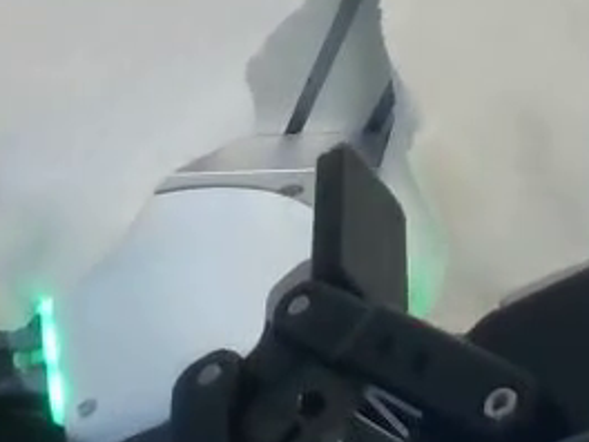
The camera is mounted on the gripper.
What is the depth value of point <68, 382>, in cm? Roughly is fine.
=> 63 cm
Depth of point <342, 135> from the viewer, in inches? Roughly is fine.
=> 26 in
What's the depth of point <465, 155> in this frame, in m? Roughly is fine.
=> 0.69 m
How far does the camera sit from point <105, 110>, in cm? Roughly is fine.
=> 58 cm
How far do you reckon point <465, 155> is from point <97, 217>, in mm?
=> 191 mm
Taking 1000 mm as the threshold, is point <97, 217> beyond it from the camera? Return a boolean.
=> false
